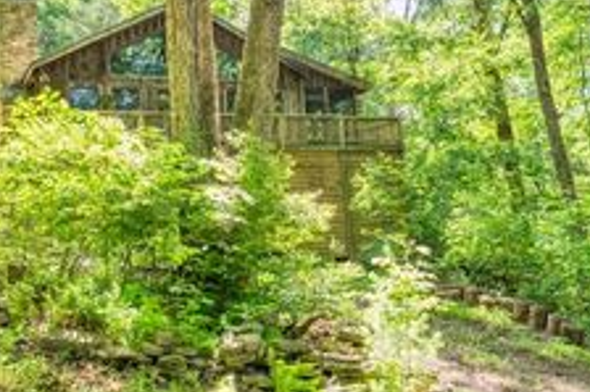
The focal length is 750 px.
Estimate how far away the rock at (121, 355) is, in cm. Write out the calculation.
Endpoints: (97, 351), (151, 362)
Physical size ≈ 35.0 cm
Size in pixels = √((151 − 97)² + (362 − 351)²) = 55 px
Distance = focal length × physical size / size in pixels = 750 × 35.0 / 55 = 477.3 cm
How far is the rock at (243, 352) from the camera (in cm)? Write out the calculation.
Endpoints: (218, 352), (263, 352)
Physical size ≈ 30.1 cm
Size in pixels = 263 − 218 = 45 px
Distance = focal length × physical size / size in pixels = 750 × 30.1 / 45 = 501.7 cm
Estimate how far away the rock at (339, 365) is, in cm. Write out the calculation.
Endpoints: (311, 361), (365, 370)
Physical size ≈ 37.0 cm
Size in pixels = √((365 − 311)² + (370 − 361)²) = 55 px
Distance = focal length × physical size / size in pixels = 750 × 37.0 / 55 = 504.5 cm
